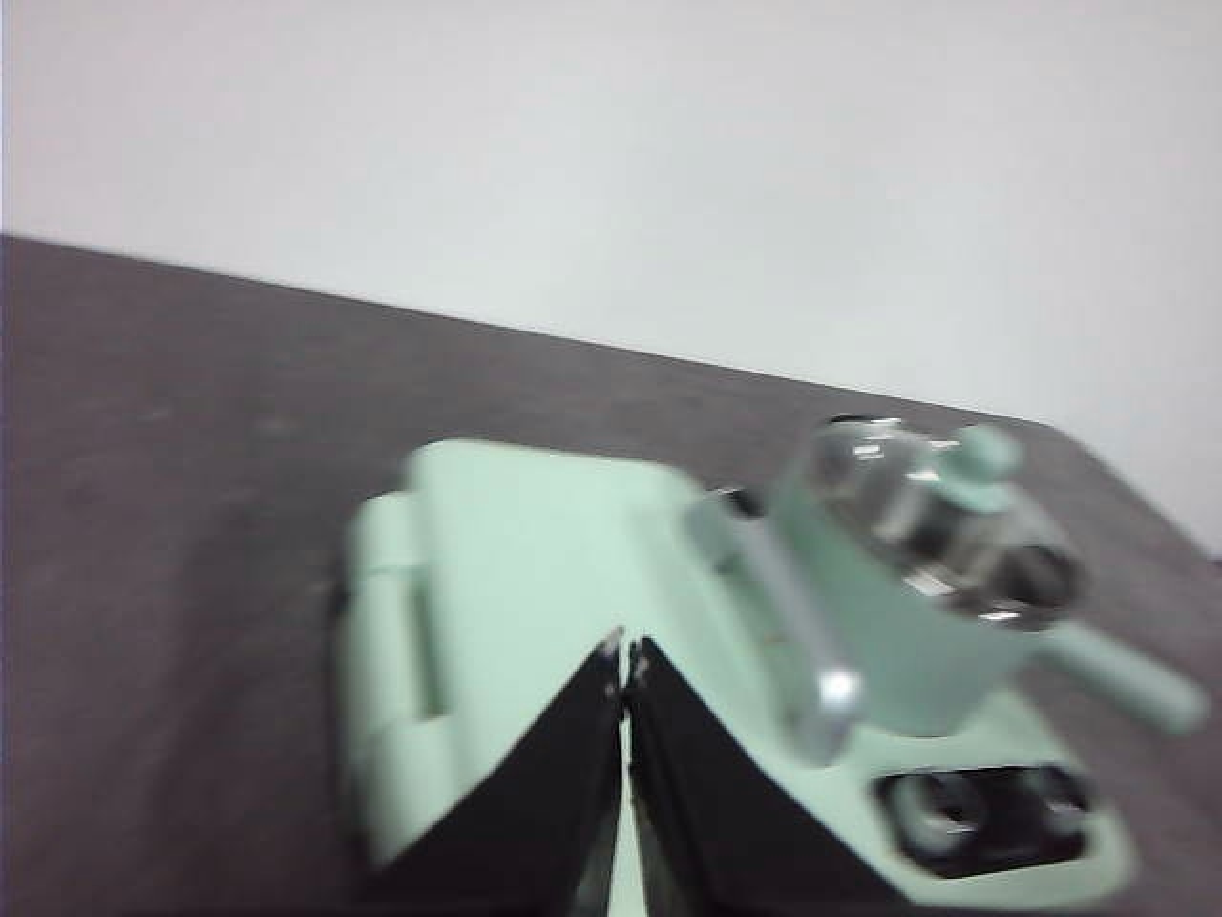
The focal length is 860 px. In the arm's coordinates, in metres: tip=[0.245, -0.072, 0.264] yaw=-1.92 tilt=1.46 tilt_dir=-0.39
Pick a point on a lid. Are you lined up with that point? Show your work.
Lid: pixel (936, 505)
Going straight down, the gripper lands: below the image
Error right in the image ≈ 0.192 m
Error up in the image ≈ 0.280 m
Image right, in the arm's axes = (cos(yaw), sin(yaw)) = (cos(-1.92), sin(-1.92)) = (-0.342, -0.940)
Image up, in the arm's axes = (-sin(yaw), cos(yaw)) = (0.940, -0.342)
Move = error right × image right + error up × image up = 0.192 × (-0.342, -0.940) + 0.280 × (0.940, -0.342) = (0.198, -0.276) m
Goal = tip + move = (0.245, -0.072) + (0.198, -0.276) = (0.443, -0.348) m
Distance to move = √(0.198² + (-0.276)²) = 0.340 m
Lined up (within 0.02 m)? 0.340 ≥ 0.02, so no
